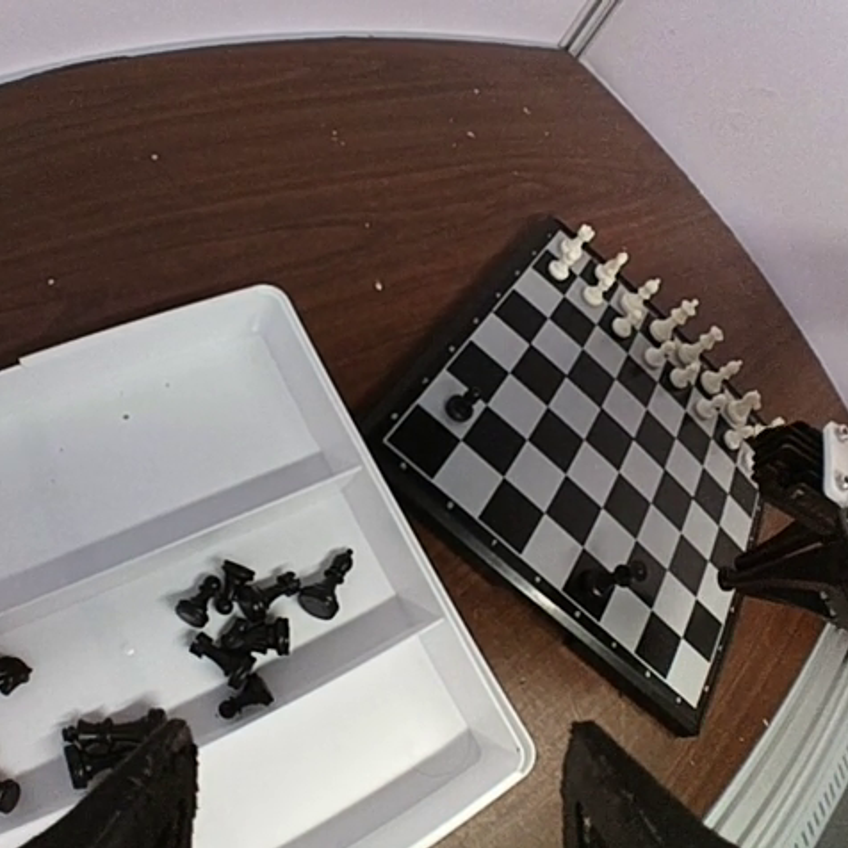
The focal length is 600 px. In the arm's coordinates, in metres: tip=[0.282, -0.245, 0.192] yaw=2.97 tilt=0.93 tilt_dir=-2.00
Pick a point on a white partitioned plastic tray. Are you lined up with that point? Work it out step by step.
White partitioned plastic tray: pixel (29, 512)
Spot straight below the gripper: (249, 737)
Offset right in the picture ≈ -0.114 m
Offset up in the picture ≈ 0.089 m
Picture right, in the arm's axes = (cos(yaw), sin(yaw)) = (cos(2.97), sin(2.97)) = (-0.985, 0.171)
Picture up, in the arm's axes = (-sin(yaw), cos(yaw)) = (-0.171, -0.985)
Move = offset right × picture right + offset up × picture up = -0.114 × (-0.985, 0.171) + 0.089 × (-0.171, -0.985) = (0.097, -0.107) m
Goal = tip + move = (0.282, -0.245) + (0.097, -0.107) = (0.379, -0.352) m
Distance to move = √(0.097² + (-0.107)²) = 0.144 m
Lined up (within 0.02 m)? 0.144 ≥ 0.02, so no
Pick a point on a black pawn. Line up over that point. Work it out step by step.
Black pawn: pixel (191, 610)
Spot straight below the gripper: (249, 737)
Offset right in the picture ≈ -0.031 m
Offset up in the picture ≈ 0.054 m
Picture right, in the arm's axes = (cos(yaw), sin(yaw)) = (cos(2.97), sin(2.97)) = (-0.985, 0.171)
Picture up, in the arm's axes = (-sin(yaw), cos(yaw)) = (-0.171, -0.985)
Move = offset right × picture right + offset up × picture up = -0.031 × (-0.985, 0.171) + 0.054 × (-0.171, -0.985) = (0.021, -0.058) m
Goal = tip + move = (0.282, -0.245) + (0.021, -0.058) = (0.303, -0.303) m
Distance to move = √(0.021² + (-0.058)²) = 0.062 m
Already lined up (within 0.02 m)? 0.062 ≥ 0.02, so no
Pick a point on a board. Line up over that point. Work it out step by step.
Board: pixel (583, 464)
Spot straight below the gripper: (249, 737)
Offset right in the picture ≈ 0.185 m
Offset up in the picture ≈ 0.157 m
Picture right, in the arm's axes = (cos(yaw), sin(yaw)) = (cos(2.97), sin(2.97)) = (-0.985, 0.171)
Picture up, in the arm's axes = (-sin(yaw), cos(yaw)) = (-0.171, -0.985)
Move = offset right × picture right + offset up × picture up = 0.185 × (-0.985, 0.171) + 0.157 × (-0.171, -0.985) = (-0.209, -0.123) m
Goal = tip + move = (0.282, -0.245) + (-0.209, -0.123) = (0.073, -0.368) m
Distance to move = √((-0.209)² + (-0.123)²) = 0.243 m
Already lined up (within 0.02 m)? 0.243 ≥ 0.02, so no
